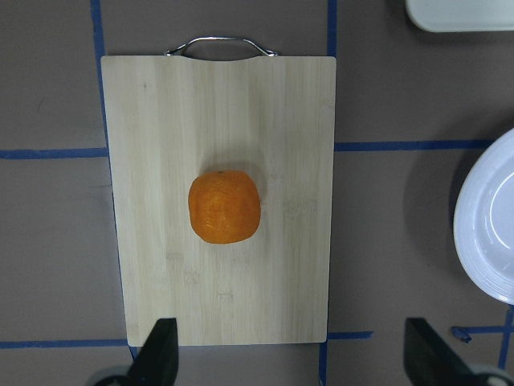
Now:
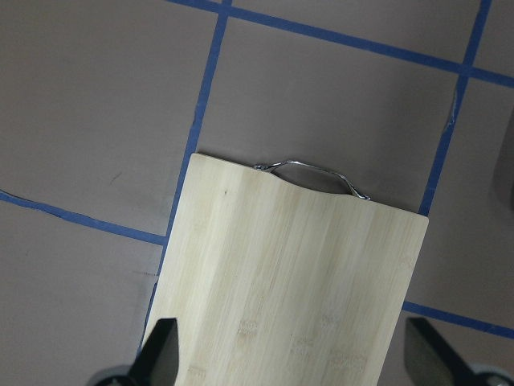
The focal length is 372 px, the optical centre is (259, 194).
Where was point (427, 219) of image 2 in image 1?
[334, 58]
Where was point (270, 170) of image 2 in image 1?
[179, 52]
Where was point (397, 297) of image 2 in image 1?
[327, 139]
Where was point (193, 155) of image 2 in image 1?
[102, 59]
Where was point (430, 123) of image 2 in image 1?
out of view
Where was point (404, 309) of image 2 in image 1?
[335, 149]
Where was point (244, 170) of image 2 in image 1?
[154, 59]
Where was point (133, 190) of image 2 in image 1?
[61, 112]
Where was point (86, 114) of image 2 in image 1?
out of view
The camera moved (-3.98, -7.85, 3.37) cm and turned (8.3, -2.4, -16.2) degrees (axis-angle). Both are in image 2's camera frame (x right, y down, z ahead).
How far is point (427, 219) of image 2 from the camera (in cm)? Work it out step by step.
Same point in image 1: (334, 58)
Lens distortion: small
With the camera's turn undone = (334, 58) rotated by (-8.3, 2.4, 16.2) degrees = (374, 142)
Parallax in y = 142 − 219 = -77 px
Pixels from centre = 142 − 194 = -52 px
Depth = (focal length × move down − pixels from centre × move ahead) ÷ parallax = (372 × (-7.85) − (-52) × 3.37) ÷ (-77) = (-2920.2 − (-175.24)) ÷ (-77) = -2744.96 ÷ (-77) = 35.6 cm
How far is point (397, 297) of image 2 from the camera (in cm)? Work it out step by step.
Same point in image 1: (327, 139)
Lens distortion: small
With the camera's turn undone = (327, 139) rotated by (-8.3, 2.4, 16.2) degrees = (348, 216)
Parallax in y = 216 − 297 = -81 px
Pixels from centre = 216 − 194 = 22 px
Depth = (focal length × move down − pixels from centre × move ahead) ÷ parallax = (372 × (-7.85) − 22 × 3.37) ÷ (-81) = (-2920.2 − 74.14) ÷ (-81) = -2994.34 ÷ (-81) = 37.0 cm
